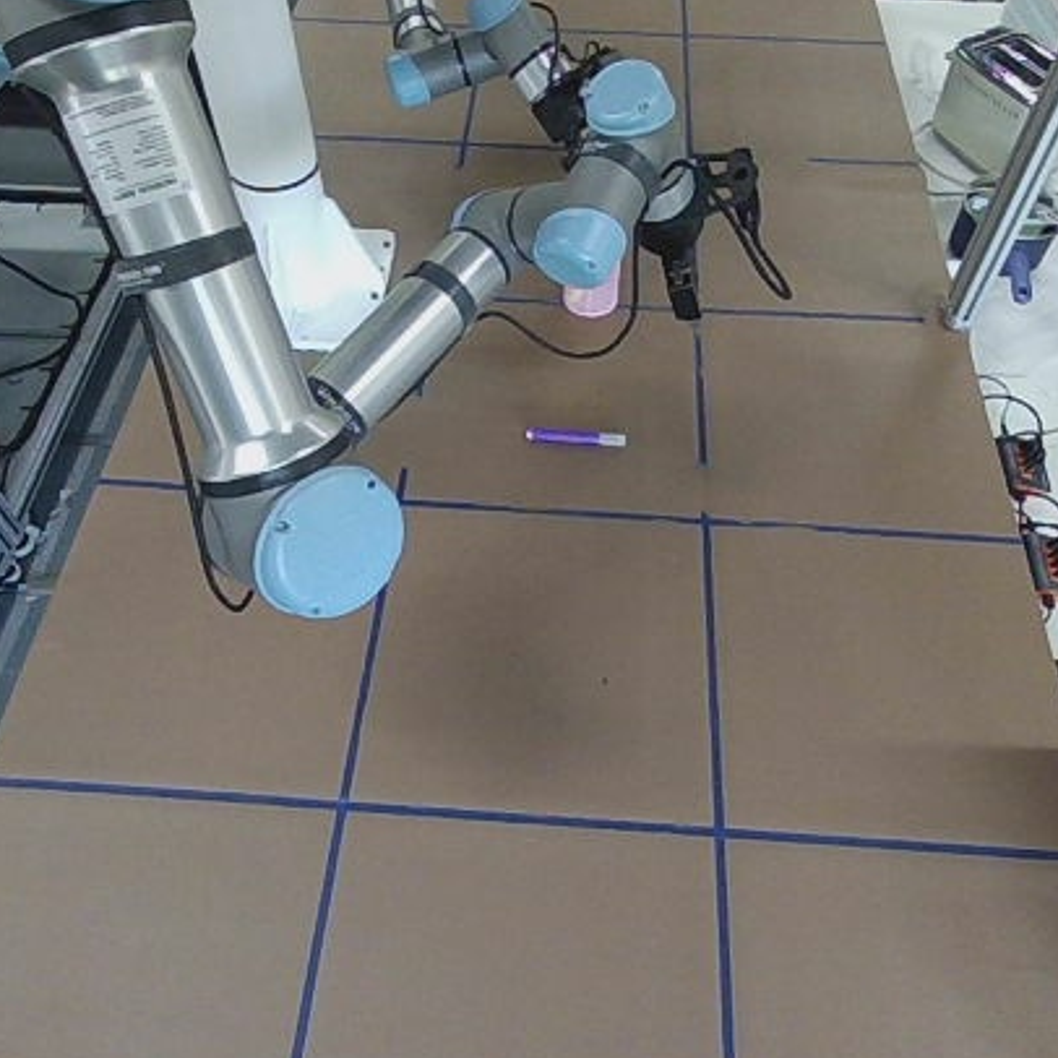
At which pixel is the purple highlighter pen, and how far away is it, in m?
(553, 436), 1.312 m
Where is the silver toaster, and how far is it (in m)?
(991, 82), 1.741 m
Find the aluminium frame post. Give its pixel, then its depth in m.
(1056, 136), 1.170 m
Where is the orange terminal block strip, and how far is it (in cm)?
(1048, 551), 129.4 cm
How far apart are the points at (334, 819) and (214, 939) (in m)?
0.16
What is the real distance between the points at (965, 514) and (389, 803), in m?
0.81
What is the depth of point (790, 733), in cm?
106.6
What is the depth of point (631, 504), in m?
1.25
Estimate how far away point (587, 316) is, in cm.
145.9
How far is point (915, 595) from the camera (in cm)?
117.6
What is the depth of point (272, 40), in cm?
112.9
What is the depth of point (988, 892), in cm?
97.1
